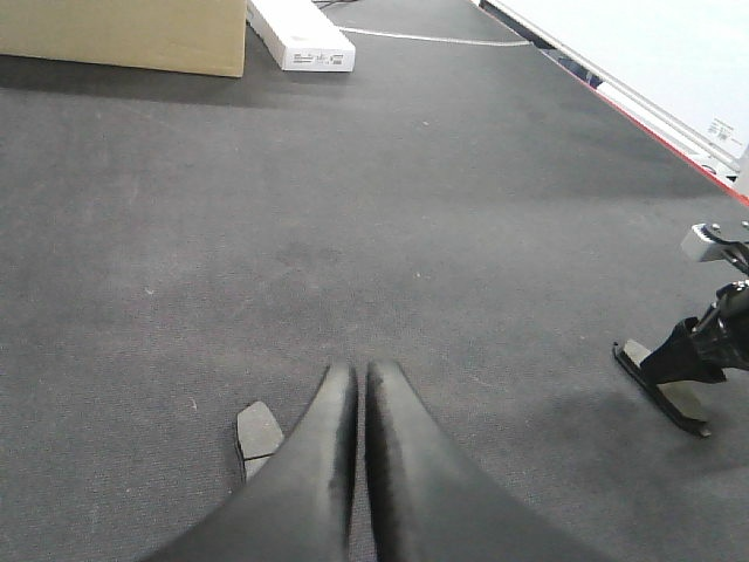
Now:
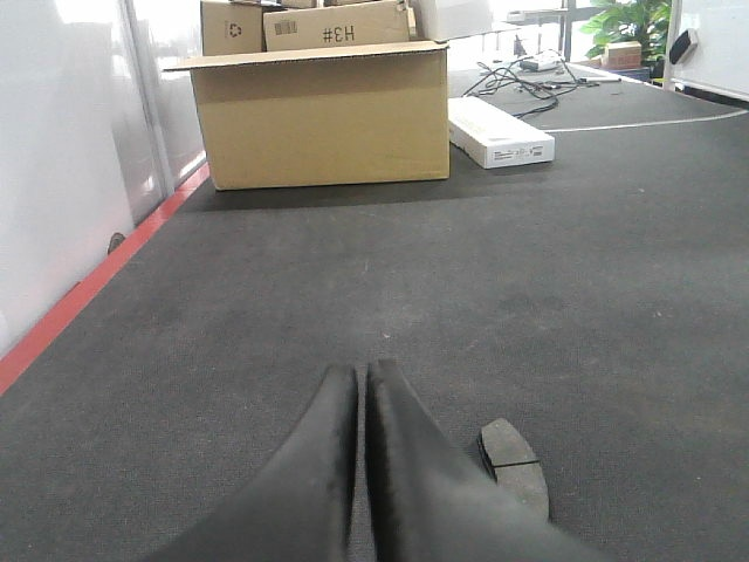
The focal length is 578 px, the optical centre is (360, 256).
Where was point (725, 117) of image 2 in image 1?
[509, 45]
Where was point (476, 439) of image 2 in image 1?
[232, 425]
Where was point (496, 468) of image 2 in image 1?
[247, 462]
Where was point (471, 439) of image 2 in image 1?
[226, 424]
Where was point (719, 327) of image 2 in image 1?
[464, 291]
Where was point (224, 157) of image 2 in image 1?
out of view
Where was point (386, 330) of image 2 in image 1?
[150, 284]
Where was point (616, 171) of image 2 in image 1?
[407, 96]
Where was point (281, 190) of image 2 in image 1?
[32, 61]
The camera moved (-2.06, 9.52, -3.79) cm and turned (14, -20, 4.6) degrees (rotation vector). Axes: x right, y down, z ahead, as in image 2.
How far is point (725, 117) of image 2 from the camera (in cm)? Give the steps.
In image 1: (509, 45)
Lens distortion: small
With the camera's turn undone = (509, 45) rotated by (-14, 20, -4.6) degrees = (723, 155)
Shift in y = 155 - 117 = 38 px
Pixels from centre = 155 - 256 = -101 px
Depth = (focal length * move down - pixels from centre * move ahead) / shift = (578 * 9.52 - (-101) * (-3.79)) / 38 = (5502.56 - 382.79) / 38 = 5119.77 / 38 = 134.7 cm
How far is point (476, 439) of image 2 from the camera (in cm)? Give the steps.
In image 1: (232, 425)
Lens distortion: small
With the camera's turn undone = (232, 425) rotated by (-14, 20, -4.6) degrees = (456, 594)
Shift in y = 594 - 439 = 155 px
Pixels from centre = 594 - 256 = 338 px
Depth = (focal length * move down - pixels from centre * move ahead) / shift = (578 * 9.52 - 338 * (-3.79)) / 155 = (5502.56 - (-1281.02)) / 155 = 6783.58 / 155 = 43.8 cm
